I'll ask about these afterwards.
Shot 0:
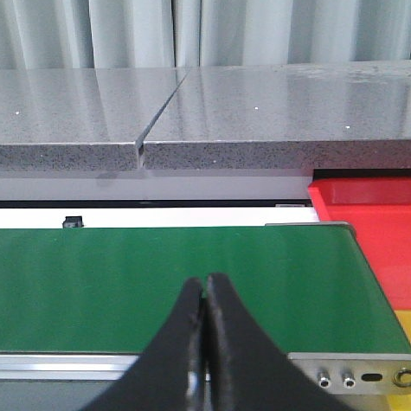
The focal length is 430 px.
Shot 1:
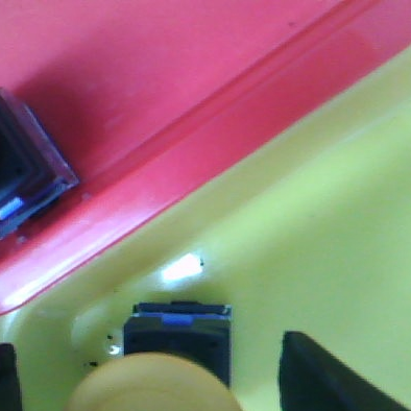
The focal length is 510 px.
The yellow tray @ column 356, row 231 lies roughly 9 centimeters from the fingertips.
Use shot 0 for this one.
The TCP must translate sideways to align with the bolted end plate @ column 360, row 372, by 9 centimeters right.
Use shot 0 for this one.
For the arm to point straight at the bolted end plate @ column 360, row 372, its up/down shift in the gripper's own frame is 11 centimeters down.
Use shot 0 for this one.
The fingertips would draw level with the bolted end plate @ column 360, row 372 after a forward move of 10 centimeters.
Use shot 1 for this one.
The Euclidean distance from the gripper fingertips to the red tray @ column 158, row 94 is 9 centimeters.
